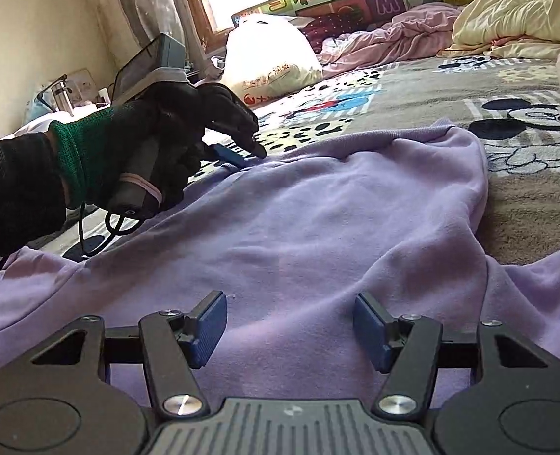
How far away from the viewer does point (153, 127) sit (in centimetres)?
28.6

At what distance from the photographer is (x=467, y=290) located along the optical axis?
0.14 meters

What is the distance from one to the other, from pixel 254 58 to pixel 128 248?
1010mm

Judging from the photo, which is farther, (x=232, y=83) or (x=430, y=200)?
(x=232, y=83)

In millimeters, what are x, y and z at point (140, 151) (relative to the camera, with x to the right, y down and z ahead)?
(-114, -61, 278)

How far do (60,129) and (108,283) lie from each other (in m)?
0.13

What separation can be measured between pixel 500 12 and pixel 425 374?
101.5 centimetres

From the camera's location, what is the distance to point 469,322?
0.13 m

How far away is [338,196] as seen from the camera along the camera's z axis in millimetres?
290

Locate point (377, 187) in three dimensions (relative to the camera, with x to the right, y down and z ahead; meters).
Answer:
(0.077, -0.031, 0.281)

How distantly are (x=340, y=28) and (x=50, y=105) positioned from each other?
4.759 feet

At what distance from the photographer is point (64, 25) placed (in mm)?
1734

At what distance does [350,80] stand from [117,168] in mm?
854

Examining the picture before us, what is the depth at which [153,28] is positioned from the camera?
1719 millimetres

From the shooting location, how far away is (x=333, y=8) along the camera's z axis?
1.45 metres

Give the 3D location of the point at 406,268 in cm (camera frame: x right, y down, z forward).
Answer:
(6.0, 2.0, 16.6)

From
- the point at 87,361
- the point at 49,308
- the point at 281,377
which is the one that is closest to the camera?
the point at 87,361

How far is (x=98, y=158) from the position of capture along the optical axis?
0.829 ft

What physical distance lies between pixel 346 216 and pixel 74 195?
20.9cm

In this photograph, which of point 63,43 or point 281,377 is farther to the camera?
point 63,43

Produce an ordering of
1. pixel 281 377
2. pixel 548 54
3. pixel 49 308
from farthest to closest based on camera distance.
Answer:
pixel 548 54, pixel 49 308, pixel 281 377

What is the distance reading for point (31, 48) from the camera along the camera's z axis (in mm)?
1555

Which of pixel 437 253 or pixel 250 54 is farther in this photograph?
pixel 250 54
